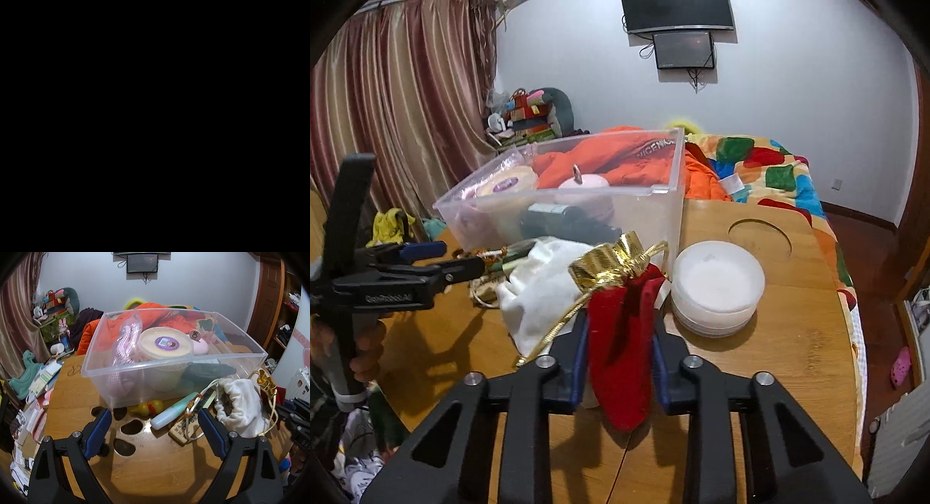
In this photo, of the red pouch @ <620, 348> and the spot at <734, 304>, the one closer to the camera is the red pouch @ <620, 348>.
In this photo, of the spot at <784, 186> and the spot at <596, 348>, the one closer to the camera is the spot at <596, 348>.
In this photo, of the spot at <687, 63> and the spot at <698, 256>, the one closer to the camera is the spot at <698, 256>.
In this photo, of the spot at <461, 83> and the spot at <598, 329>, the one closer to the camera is the spot at <598, 329>.
